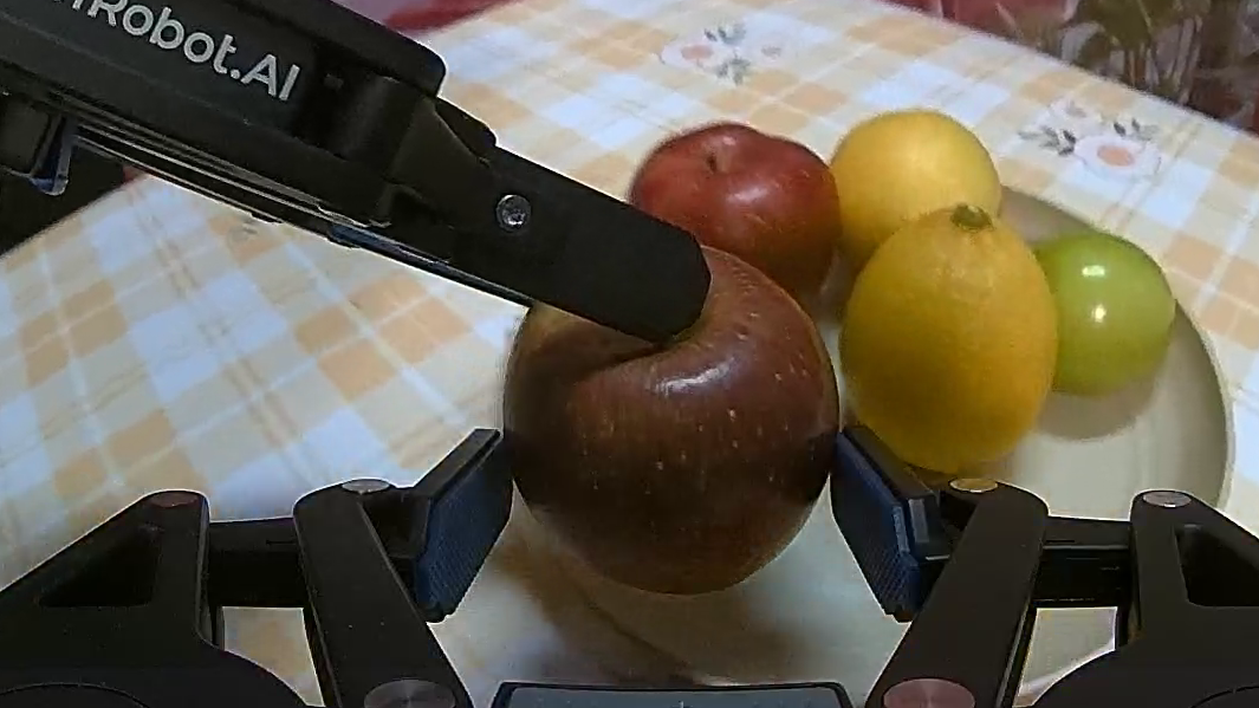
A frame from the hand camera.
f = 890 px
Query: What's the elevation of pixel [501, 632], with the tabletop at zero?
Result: approximately 0.0 centimetres
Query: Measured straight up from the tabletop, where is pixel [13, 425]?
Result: approximately 0.0 centimetres
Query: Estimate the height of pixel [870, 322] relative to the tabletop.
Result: approximately 5.1 centimetres
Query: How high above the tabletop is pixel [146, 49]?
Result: approximately 16.5 centimetres
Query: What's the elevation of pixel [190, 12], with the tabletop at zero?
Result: approximately 16.7 centimetres
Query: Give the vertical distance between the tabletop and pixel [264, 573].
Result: approximately 11.5 centimetres
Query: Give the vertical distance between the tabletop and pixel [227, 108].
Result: approximately 15.7 centimetres
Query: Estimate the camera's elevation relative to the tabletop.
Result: approximately 18.9 centimetres
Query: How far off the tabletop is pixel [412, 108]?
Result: approximately 15.0 centimetres
